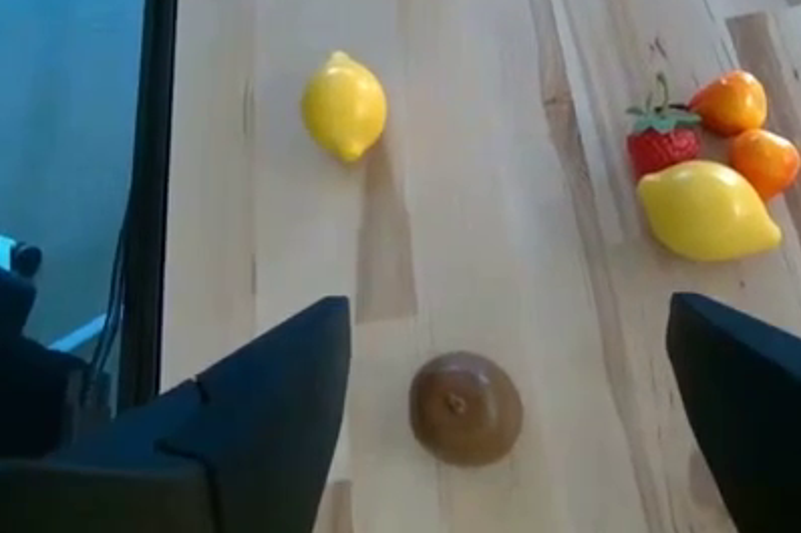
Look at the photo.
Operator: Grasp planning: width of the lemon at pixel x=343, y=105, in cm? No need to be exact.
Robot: The span of the lemon at pixel x=343, y=105 from edge to edge is 5 cm.
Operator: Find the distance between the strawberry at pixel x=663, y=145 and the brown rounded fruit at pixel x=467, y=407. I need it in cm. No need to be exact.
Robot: The straight-line distance between the strawberry at pixel x=663, y=145 and the brown rounded fruit at pixel x=467, y=407 is 15 cm.
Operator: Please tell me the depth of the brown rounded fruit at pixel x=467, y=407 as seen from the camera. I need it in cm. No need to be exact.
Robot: The camera sees the brown rounded fruit at pixel x=467, y=407 at a depth of 26 cm.
